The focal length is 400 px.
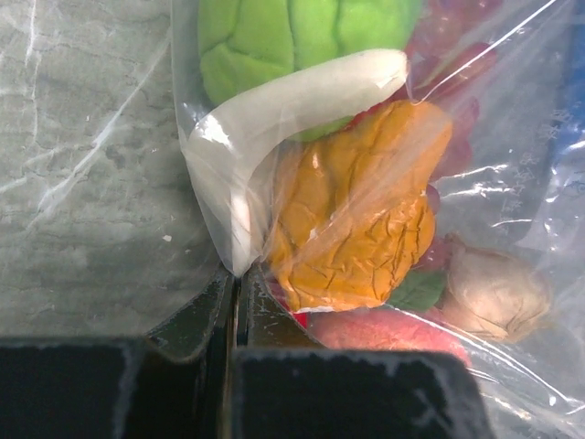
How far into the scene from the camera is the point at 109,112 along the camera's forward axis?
137 millimetres

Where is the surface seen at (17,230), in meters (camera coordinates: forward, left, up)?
(0.130, 0.097, -0.004)

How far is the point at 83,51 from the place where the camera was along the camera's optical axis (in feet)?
0.420

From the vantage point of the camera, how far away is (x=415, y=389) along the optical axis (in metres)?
0.032

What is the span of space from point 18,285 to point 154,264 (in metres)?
0.050

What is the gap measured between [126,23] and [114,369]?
5.41 inches

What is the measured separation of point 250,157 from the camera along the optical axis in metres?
0.133

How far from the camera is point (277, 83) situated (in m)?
0.122

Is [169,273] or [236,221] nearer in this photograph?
[236,221]

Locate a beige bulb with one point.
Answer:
(494,293)

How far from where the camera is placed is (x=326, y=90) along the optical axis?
121 millimetres

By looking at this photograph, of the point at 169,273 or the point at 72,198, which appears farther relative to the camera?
the point at 169,273

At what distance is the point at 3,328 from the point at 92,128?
0.267 feet

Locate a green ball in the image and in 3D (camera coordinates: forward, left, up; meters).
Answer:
(283, 37), at (0.117, 0.003, 0.054)

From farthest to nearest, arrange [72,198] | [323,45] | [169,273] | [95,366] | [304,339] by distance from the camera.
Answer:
[169,273] > [72,198] > [323,45] > [304,339] > [95,366]

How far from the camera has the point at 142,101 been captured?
142mm

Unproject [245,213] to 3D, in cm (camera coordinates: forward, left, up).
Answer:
(13.5, 1.7, 0.2)

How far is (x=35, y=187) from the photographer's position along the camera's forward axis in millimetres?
130

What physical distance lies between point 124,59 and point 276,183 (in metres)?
0.070
